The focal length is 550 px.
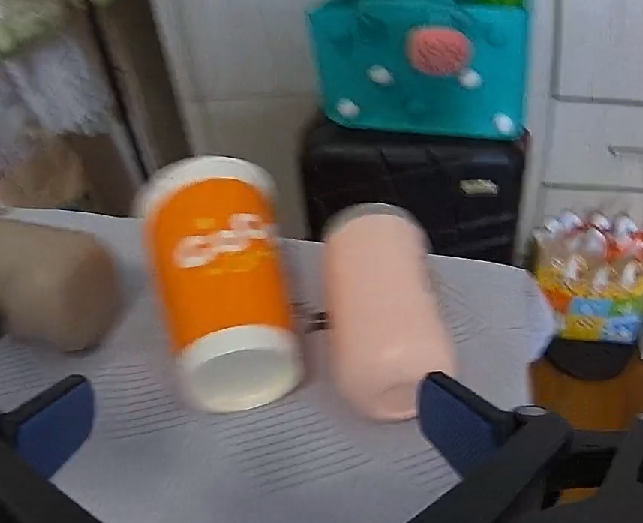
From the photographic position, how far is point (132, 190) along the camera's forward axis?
4.347 feet

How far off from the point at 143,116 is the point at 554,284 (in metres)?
0.954

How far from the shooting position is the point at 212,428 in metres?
0.285

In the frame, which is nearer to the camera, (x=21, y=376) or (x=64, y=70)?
(x=21, y=376)

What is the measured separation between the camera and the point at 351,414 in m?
0.286

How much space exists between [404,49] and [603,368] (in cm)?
76.8

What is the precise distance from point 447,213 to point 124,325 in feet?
1.930

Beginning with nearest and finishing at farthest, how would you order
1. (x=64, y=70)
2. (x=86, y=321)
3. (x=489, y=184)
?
(x=86, y=321) → (x=489, y=184) → (x=64, y=70)

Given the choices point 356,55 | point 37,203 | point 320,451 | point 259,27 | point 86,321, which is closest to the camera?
point 320,451

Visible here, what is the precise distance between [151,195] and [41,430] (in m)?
0.247

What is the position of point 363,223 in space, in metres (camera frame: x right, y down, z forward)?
(0.023, -0.021, 0.308)

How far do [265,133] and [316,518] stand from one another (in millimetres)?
884

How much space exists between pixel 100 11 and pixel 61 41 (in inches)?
4.72

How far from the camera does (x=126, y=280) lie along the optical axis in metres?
0.375

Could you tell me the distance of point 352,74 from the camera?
2.433 ft

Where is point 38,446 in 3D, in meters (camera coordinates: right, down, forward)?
(-0.056, 0.038, 0.098)

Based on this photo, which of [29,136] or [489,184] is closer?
[489,184]

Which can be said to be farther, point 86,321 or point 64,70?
point 64,70

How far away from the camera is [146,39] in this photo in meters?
1.155

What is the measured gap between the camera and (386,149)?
789 mm

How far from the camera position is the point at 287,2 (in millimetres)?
863

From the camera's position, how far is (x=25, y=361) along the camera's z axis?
0.326 m

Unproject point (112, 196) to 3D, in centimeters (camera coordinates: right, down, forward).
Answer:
(-49.8, -15.8, 127.4)
